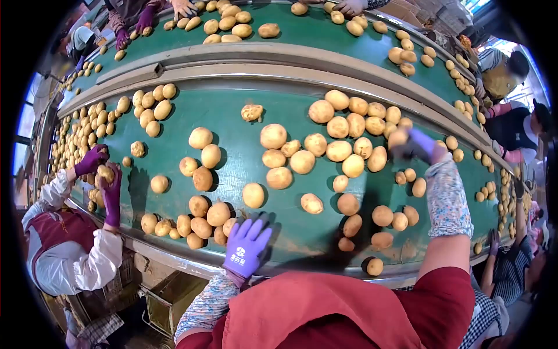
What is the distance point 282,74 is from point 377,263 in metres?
0.578

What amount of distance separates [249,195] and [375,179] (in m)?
0.341

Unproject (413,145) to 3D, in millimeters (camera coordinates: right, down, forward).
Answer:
(278, -81, 316)

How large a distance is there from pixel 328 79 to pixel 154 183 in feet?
1.863

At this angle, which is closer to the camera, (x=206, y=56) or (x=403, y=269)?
(x=206, y=56)

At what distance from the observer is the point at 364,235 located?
1.437 ft

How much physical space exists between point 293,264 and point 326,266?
0.297 feet

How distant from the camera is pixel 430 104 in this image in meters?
0.415

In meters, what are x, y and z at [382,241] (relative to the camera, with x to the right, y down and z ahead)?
(0.249, 0.154, 0.403)

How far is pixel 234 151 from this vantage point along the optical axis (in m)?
0.451

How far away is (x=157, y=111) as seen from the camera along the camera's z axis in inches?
15.81

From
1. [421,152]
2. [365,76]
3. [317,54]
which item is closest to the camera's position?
[421,152]

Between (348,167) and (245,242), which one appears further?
(348,167)

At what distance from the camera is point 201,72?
0.410 m

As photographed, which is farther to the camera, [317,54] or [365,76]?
[365,76]

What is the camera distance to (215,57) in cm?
39.5

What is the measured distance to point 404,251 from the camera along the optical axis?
44.9 cm

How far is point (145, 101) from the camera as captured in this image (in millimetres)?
402

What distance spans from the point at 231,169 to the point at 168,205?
22.5 centimetres

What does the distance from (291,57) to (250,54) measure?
0.113 meters

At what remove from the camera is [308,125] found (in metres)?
0.459

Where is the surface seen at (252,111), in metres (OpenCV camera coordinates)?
(-0.090, -0.181, 0.426)

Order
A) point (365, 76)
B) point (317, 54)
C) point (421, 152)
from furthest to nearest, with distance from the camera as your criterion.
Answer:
point (365, 76) → point (317, 54) → point (421, 152)
